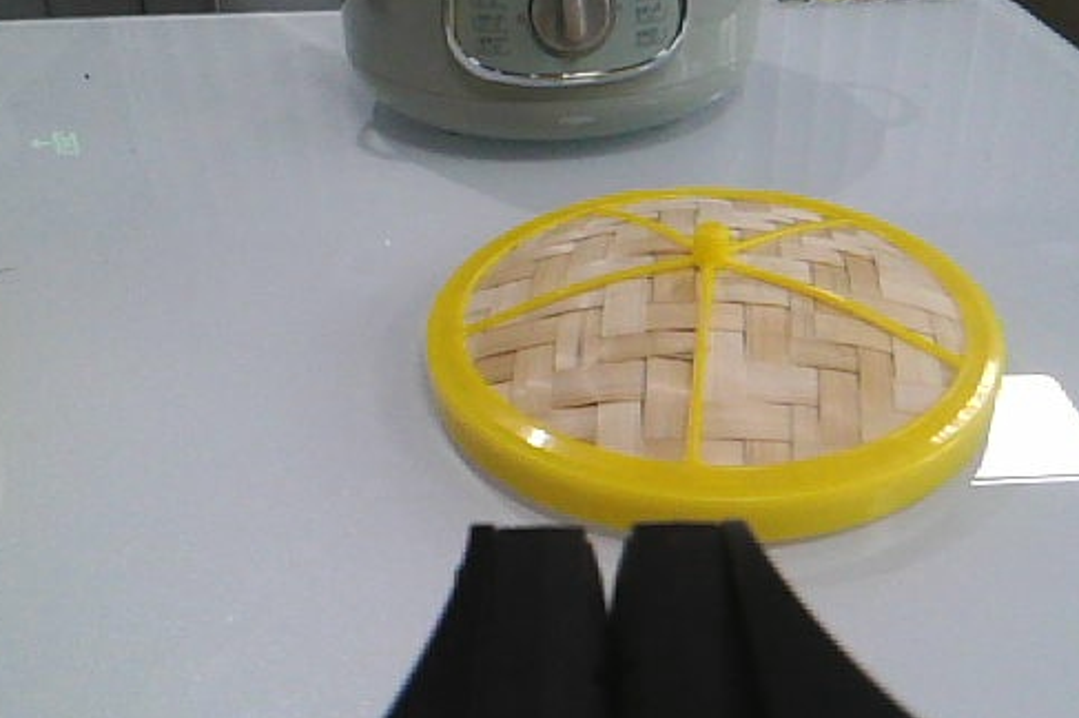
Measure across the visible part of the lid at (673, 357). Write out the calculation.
Real size ≈ 20.7 cm
Endpoints: (427, 336), (995, 385)
Size in the image = sqrt((995 - 427)^2 + (385 - 336)^2) = 570 px
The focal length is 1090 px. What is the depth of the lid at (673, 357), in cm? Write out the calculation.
Distance = focal length * real size / size in the image = 1090 * 20.7 / 570 = 39.6 cm
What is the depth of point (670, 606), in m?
0.098
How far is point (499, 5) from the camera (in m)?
0.539
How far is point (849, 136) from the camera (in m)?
0.625
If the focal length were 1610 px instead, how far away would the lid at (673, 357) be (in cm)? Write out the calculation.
Distance = focal length * real size / size in the image = 1610 * 20.7 / 570 = 58.5 cm
